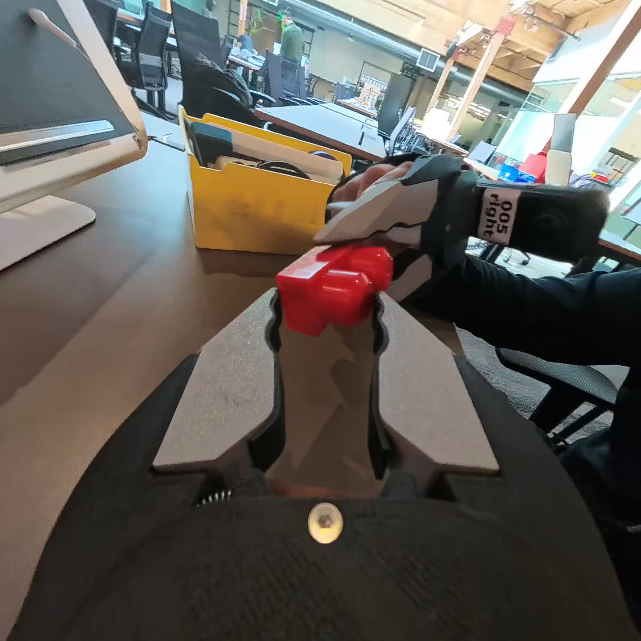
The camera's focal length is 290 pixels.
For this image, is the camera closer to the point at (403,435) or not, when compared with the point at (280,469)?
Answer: yes
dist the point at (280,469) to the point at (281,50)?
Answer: 670.0 cm
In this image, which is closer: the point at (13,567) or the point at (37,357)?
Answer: the point at (13,567)
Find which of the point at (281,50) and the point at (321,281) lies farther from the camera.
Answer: the point at (281,50)
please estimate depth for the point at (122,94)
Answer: 30.4 cm
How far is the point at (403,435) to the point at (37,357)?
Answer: 23.7 cm
